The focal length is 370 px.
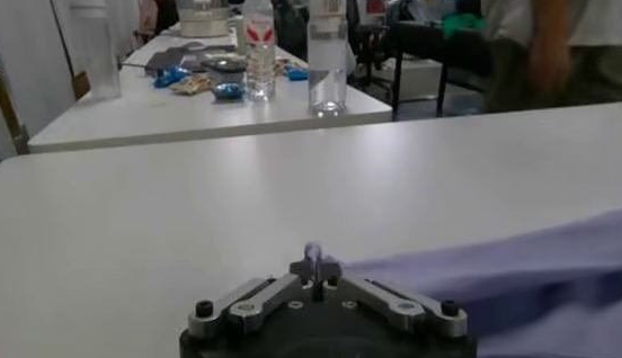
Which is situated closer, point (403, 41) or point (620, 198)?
point (620, 198)

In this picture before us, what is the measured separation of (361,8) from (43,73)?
396.6cm

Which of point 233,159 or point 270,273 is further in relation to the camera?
point 233,159

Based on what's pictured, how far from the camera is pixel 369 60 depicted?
374.3cm

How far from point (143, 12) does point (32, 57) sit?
7.670ft

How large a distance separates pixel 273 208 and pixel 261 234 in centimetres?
4.4

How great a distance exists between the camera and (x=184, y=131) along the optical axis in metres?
0.571

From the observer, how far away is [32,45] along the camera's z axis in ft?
6.616

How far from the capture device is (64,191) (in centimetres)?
39.0

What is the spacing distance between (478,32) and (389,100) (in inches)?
56.48

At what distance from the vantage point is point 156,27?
4.024m

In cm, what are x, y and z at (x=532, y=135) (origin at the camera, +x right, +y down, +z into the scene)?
(31.4, -6.2, 54.1)

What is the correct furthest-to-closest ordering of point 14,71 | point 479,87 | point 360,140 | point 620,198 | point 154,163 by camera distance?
point 479,87 → point 14,71 → point 360,140 → point 154,163 → point 620,198

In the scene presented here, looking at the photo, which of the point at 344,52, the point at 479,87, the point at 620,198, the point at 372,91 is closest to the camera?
the point at 620,198

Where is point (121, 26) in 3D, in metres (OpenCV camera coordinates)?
(-2.091, -1.677, 3.953)

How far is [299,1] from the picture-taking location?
5.886 feet

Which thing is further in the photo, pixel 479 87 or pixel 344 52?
pixel 479 87

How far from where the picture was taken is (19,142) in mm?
556

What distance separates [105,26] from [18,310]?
65.0cm

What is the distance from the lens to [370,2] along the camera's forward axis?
16.097ft

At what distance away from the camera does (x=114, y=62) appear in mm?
750

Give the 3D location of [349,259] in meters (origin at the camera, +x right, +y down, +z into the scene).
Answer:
(0.030, 0.063, 0.295)

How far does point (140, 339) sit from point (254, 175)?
0.770ft
